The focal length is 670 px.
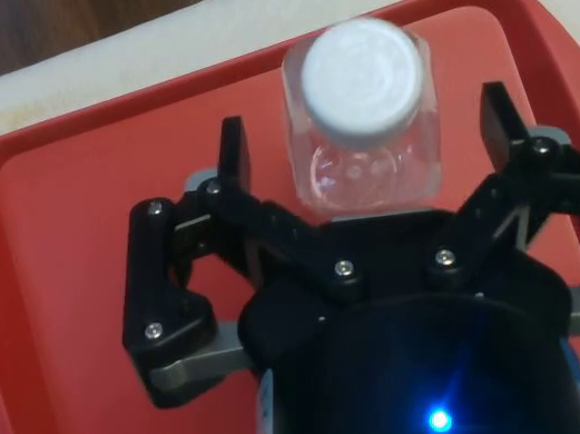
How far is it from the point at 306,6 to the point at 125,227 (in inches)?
6.82

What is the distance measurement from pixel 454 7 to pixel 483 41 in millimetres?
26

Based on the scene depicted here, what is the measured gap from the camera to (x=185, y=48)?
0.41 m

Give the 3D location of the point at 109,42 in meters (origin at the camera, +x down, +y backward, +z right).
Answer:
(-0.108, -0.421, -0.112)

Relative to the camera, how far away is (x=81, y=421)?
405 mm

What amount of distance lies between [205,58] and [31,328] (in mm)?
194

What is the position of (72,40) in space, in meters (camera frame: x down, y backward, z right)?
(-0.116, -0.444, -0.142)

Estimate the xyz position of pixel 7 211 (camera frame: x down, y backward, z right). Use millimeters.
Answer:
(-3, -415, -173)

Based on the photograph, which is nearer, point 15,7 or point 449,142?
point 449,142

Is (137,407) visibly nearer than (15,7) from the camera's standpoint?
Yes

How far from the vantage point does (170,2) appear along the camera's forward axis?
0.44 metres

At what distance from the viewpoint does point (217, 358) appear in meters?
0.15

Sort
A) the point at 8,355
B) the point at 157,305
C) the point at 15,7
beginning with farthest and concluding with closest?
1. the point at 15,7
2. the point at 8,355
3. the point at 157,305

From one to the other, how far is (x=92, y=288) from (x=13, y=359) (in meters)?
0.06

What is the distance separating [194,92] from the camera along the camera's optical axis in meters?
0.41

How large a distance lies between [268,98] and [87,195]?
0.12 m

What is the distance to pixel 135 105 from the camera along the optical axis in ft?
1.33

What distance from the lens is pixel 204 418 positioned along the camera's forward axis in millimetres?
398

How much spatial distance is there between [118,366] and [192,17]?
216 millimetres

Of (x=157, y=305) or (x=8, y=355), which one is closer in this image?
(x=157, y=305)

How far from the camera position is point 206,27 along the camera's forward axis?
414mm

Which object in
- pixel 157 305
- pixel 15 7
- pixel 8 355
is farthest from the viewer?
pixel 15 7

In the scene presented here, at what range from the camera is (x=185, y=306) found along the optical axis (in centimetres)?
15.2
